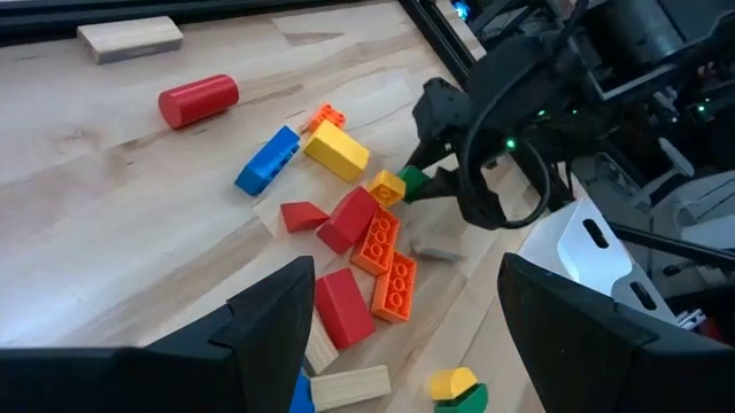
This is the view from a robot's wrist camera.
When adding a border on one side to centre the wooden block at (118, 40), which side gets the border, right or left?
Left
Which direction word would guide someone correctly about where the blue brick at (264, 166) is relative to the wooden block at (118, 40), left or right?
Right
